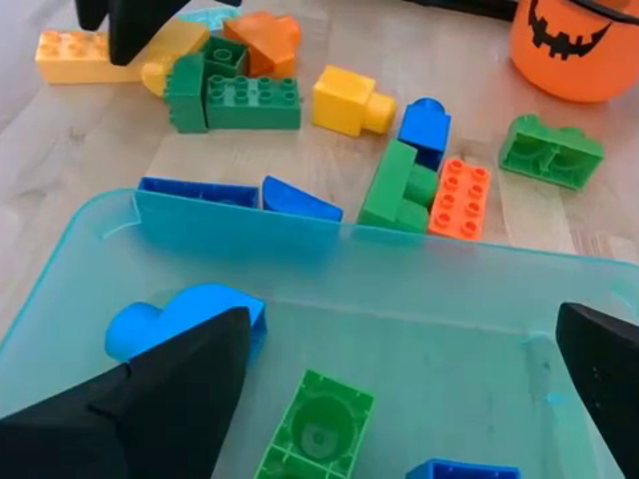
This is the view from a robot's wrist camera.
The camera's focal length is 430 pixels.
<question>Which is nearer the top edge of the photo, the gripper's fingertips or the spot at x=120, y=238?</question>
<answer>the spot at x=120, y=238</answer>
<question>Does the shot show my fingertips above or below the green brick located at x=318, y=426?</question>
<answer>above</answer>
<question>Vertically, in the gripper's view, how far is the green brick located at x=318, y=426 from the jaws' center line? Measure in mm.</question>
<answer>76 millimetres down</answer>
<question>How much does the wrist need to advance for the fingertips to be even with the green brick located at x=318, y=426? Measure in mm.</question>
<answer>45 millimetres</answer>
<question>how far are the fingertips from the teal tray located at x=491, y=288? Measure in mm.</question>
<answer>124 millimetres</answer>
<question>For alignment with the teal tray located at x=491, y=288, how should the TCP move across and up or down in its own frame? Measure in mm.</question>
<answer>56 millimetres right / 41 millimetres down</answer>
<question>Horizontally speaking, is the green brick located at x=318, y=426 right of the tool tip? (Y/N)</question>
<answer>N</answer>
